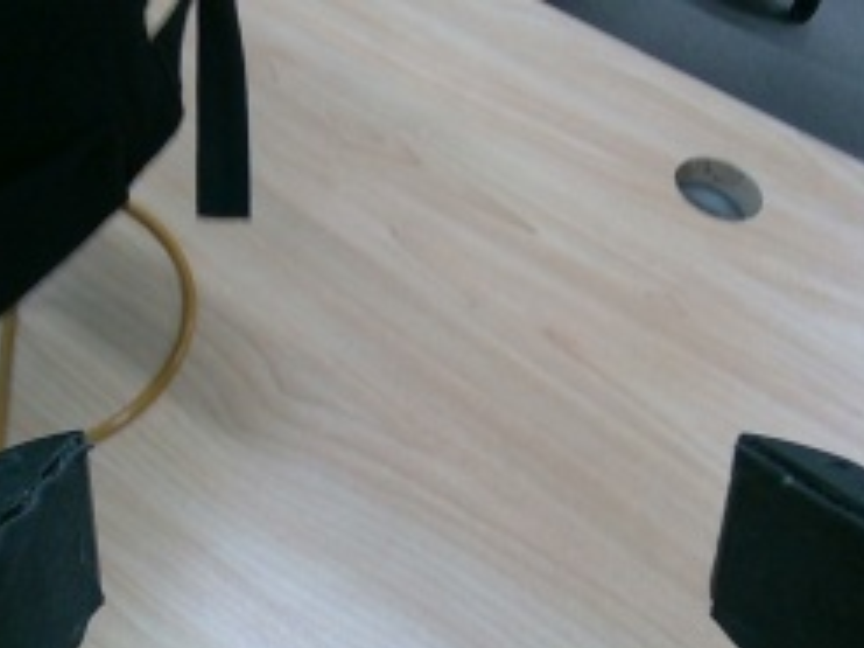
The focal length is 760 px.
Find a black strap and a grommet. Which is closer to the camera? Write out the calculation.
Black strap: at (222, 106), depth: about 22.3 cm
Grommet: at (718, 187), depth: about 42.1 cm
Depths: 22.3 < 42.1
Closer: black strap
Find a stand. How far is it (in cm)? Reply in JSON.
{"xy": [5, 376], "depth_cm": 31.3}
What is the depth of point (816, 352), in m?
0.367
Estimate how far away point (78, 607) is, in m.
0.090
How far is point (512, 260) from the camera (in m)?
0.376
